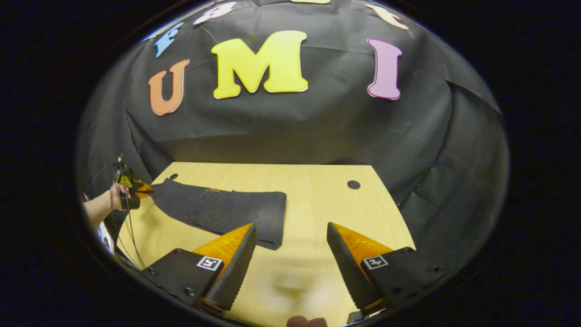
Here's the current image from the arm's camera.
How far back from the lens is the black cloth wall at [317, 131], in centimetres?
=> approximately 52.8 centimetres
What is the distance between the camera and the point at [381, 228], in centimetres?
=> approximately 34.8 centimetres
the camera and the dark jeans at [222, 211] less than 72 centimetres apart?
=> yes
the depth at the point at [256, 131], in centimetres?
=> approximately 53.2 centimetres
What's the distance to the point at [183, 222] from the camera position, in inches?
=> approximately 13.8 inches
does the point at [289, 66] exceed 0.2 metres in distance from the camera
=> yes
